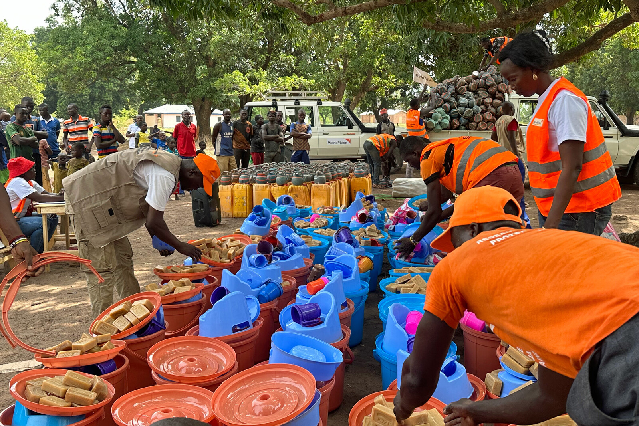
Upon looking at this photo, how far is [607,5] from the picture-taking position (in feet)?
19.1

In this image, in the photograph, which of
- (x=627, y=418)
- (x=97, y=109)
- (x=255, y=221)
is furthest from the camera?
(x=97, y=109)

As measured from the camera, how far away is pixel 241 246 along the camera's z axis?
4.27 m

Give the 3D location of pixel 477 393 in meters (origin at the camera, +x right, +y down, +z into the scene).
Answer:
(0.82, 0.94, 2.51)

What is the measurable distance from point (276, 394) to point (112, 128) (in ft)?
23.6

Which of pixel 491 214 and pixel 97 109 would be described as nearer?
pixel 491 214

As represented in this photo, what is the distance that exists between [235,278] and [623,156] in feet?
34.6

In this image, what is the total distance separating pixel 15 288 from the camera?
237 centimetres

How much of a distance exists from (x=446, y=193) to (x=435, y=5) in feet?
8.95

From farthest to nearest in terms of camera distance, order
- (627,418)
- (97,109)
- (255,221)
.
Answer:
(97,109) > (255,221) > (627,418)

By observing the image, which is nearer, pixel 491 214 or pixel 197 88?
pixel 491 214

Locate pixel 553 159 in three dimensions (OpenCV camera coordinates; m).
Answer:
(1.35, -0.31, 2.78)

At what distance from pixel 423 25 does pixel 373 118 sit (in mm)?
43618

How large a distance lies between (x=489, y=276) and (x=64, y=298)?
473 centimetres

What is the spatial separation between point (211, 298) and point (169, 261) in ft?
10.1

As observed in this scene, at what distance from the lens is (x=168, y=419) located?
5.41 feet

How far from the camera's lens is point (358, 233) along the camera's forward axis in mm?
5016

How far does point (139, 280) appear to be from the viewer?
5.39 metres

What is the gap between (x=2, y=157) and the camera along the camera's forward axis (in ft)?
17.0

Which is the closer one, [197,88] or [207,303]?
[207,303]

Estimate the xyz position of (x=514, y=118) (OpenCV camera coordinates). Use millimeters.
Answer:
(3170, -1541, 7863)

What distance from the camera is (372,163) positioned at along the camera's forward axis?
37.1 ft

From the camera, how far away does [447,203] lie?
19.1 ft
